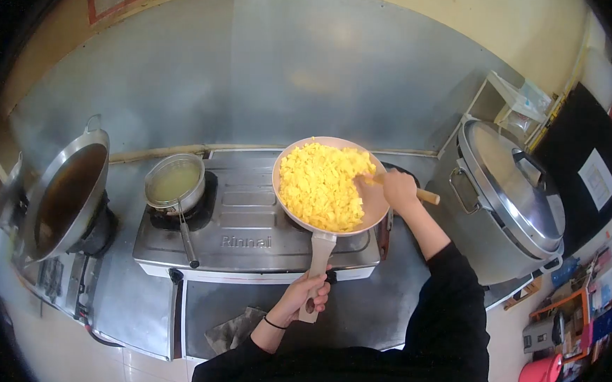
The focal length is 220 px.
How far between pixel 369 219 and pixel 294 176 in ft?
0.719

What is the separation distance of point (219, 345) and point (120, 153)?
0.966 metres

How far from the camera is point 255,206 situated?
0.598m

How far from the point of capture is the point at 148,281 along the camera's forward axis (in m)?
0.507

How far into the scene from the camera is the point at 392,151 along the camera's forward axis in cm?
94.3

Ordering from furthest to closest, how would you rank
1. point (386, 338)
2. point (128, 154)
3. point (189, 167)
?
point (128, 154), point (189, 167), point (386, 338)

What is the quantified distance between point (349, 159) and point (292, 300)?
0.386 metres

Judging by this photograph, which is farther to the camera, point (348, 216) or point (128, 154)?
point (128, 154)

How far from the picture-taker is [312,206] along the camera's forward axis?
0.513m

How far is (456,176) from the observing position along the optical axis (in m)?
0.409

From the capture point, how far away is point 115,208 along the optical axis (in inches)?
25.56

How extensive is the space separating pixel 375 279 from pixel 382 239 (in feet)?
0.408

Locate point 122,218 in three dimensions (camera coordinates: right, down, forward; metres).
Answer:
(-0.745, 0.109, 0.636)

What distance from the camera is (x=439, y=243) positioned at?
33.1 centimetres

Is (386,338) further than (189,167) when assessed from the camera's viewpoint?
No

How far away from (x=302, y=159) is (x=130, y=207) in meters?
0.734

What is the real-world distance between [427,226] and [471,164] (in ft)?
0.626

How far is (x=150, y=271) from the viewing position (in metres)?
0.481

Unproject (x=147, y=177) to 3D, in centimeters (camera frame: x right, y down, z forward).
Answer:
(-45.5, -4.0, 50.2)

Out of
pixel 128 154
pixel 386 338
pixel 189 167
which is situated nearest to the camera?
pixel 386 338

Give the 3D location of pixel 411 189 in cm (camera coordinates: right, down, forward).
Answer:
(21.1, -0.3, 39.8)

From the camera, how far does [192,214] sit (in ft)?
1.842
